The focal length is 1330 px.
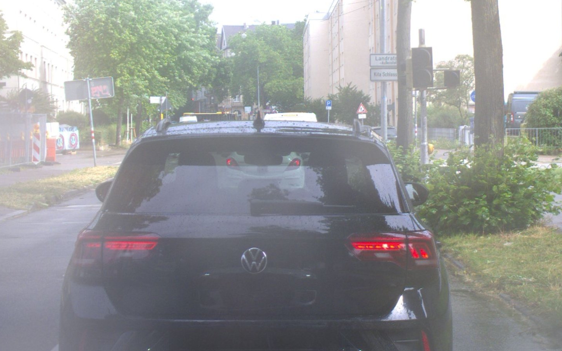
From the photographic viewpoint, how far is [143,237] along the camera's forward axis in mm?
5469

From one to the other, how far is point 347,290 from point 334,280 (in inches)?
5.3

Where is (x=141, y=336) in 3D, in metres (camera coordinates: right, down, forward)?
(-0.56, 0.65, 5.42)

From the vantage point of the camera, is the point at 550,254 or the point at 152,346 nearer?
the point at 152,346

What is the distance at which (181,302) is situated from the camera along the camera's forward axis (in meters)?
5.47

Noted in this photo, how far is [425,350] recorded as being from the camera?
18.2ft

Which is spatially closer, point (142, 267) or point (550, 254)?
point (142, 267)

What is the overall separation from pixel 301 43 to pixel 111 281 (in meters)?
29.6

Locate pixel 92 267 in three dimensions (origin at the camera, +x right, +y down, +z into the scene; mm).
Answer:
(-774, 375, 5488)

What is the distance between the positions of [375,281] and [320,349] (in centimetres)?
39

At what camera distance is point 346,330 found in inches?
217

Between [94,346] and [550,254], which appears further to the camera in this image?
[550,254]

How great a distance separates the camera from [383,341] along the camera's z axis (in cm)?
547

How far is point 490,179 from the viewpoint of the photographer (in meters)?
17.3

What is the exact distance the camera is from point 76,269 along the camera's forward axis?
18.0 feet

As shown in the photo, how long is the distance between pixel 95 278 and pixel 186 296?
1.32 ft

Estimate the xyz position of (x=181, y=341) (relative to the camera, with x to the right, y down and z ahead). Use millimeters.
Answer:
(-409, 682, 5517)

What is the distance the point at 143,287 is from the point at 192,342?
30 centimetres

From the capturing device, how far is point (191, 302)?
18.1ft

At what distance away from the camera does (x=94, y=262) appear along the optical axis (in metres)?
5.59

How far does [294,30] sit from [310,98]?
1.81m
